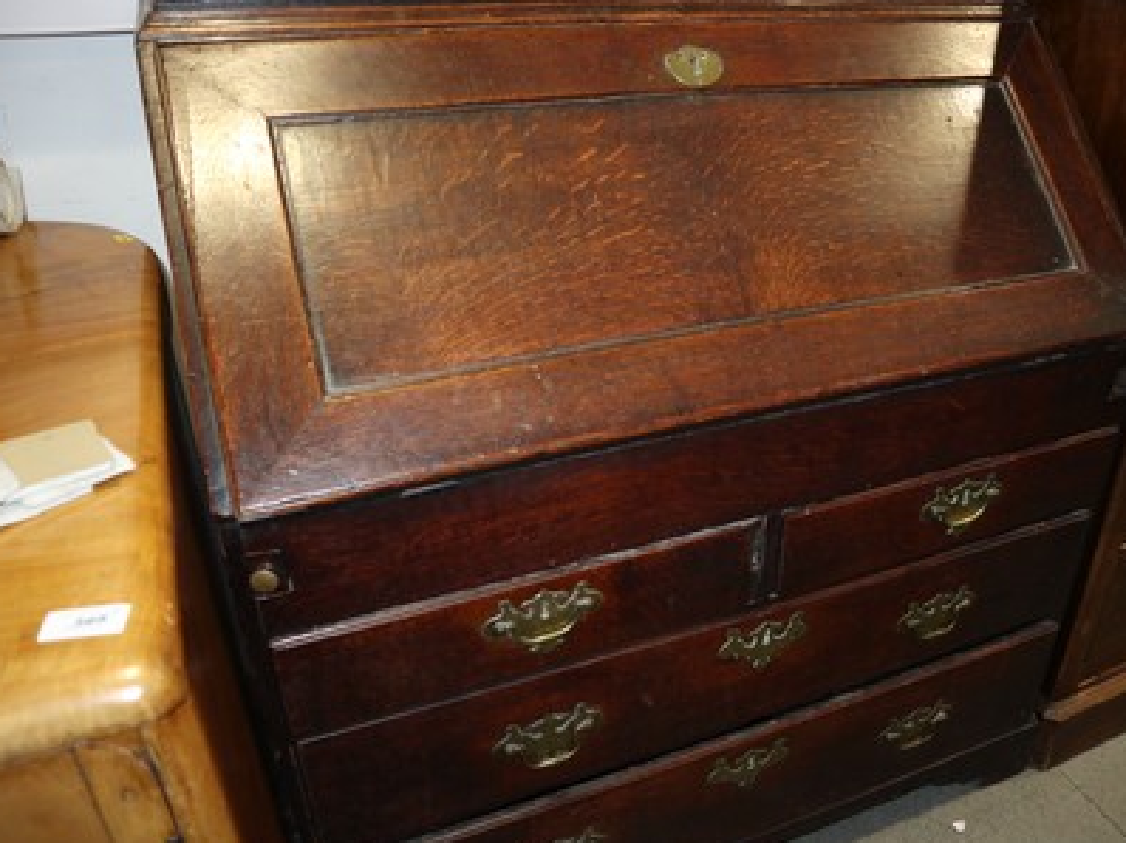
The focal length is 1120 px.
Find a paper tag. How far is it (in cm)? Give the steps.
Location: (83, 623)
Endpoints: (38, 632), (128, 615)
Apparent span = sqrt((128 - 38)^2 + (632 - 615)^2) = 92 px
True span ≈ 6.0 cm
Distance = focal length * true span / apparent span = 1120 * 6.0 / 92 = 73.0 cm
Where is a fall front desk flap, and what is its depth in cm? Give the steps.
Location: (601, 224)
Endpoints: (176, 258), (1093, 182)
Apparent span = sqrt((1093 - 176)^2 + (258 - 182)^2) = 920 px
True span ≈ 87.1 cm
Distance = focal length * true span / apparent span = 1120 * 87.1 / 920 = 106.0 cm
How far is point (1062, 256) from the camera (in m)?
1.229
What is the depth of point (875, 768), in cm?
143.6
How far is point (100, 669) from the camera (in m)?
0.703
